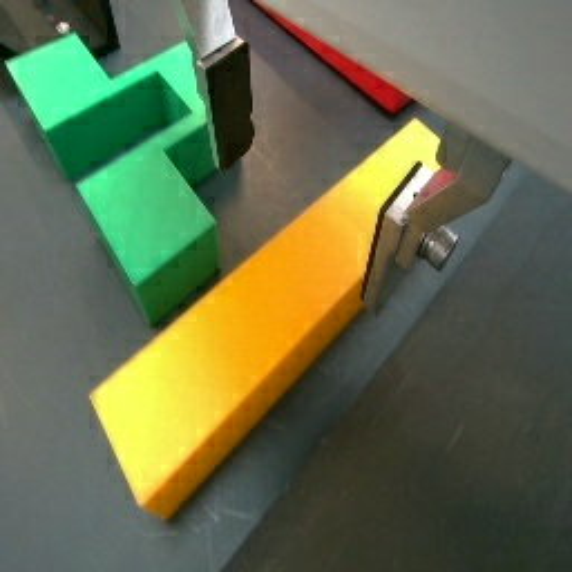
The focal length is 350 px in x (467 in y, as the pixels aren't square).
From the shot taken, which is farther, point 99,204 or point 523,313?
point 99,204

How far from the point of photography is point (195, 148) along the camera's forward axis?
0.680ft

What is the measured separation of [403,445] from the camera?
0.417 ft

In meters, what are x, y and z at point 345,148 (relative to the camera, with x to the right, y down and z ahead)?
(0.046, -0.073, 0.245)

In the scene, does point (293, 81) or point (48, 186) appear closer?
point (48, 186)

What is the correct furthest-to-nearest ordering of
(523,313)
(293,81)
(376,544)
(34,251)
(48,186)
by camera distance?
(293,81)
(48,186)
(34,251)
(523,313)
(376,544)

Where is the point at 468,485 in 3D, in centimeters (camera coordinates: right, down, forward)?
(5.6, 4.5, 10.3)

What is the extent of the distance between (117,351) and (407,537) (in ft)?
0.469

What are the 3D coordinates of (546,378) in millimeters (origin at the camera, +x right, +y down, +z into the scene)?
(88, 23, 114)

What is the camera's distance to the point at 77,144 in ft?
0.687

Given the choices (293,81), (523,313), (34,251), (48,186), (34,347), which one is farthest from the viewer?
(293,81)

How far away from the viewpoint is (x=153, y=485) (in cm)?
11.6

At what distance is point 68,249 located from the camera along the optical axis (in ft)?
0.649

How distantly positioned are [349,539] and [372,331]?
3.54 inches

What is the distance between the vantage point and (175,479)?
0.123 m

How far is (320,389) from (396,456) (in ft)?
0.171

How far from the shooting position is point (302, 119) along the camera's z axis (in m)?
0.256

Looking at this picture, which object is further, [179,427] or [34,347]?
[34,347]

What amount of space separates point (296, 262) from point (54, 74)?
0.181 meters

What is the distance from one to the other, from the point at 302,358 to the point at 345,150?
0.442ft

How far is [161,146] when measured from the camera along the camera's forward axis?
0.193 meters

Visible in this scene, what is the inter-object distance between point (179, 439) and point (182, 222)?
0.266 feet

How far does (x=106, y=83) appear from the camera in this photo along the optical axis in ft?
0.698
